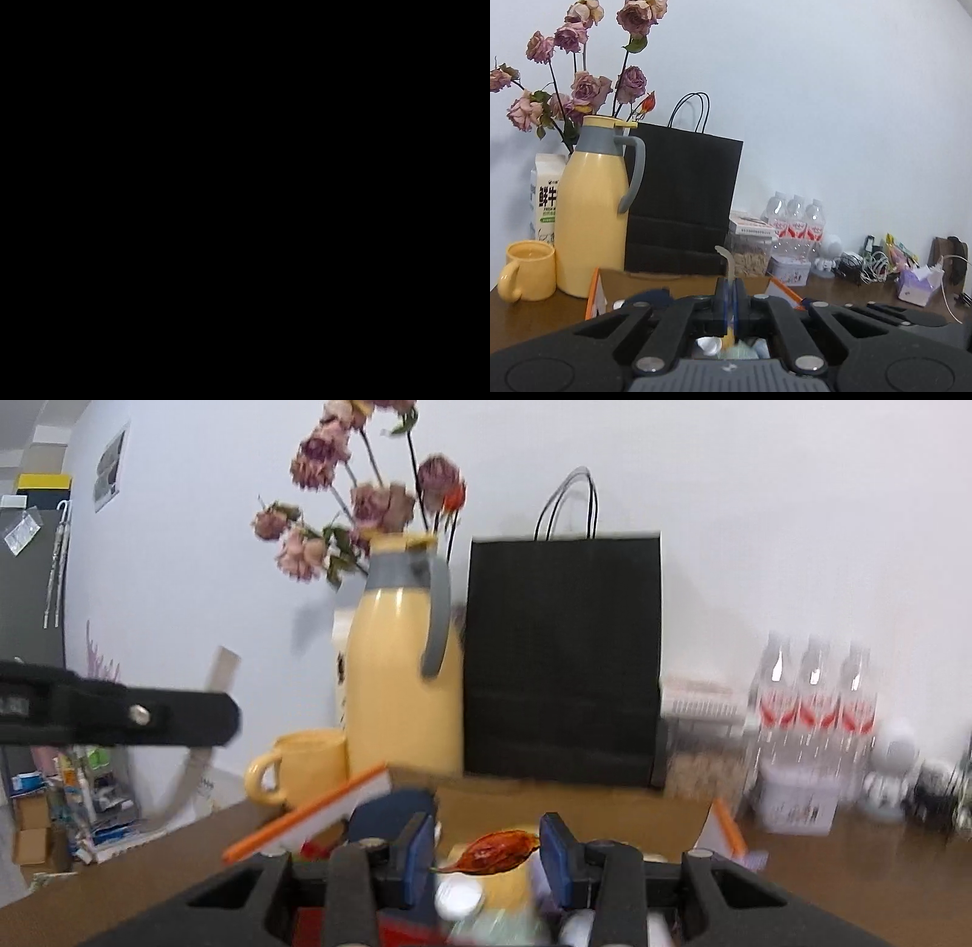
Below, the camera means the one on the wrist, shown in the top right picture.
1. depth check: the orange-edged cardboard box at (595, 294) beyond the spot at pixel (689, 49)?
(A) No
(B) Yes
(A) No
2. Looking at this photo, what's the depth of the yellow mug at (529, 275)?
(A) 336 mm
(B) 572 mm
(A) 336 mm
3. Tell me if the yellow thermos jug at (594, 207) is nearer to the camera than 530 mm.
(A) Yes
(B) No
(A) Yes
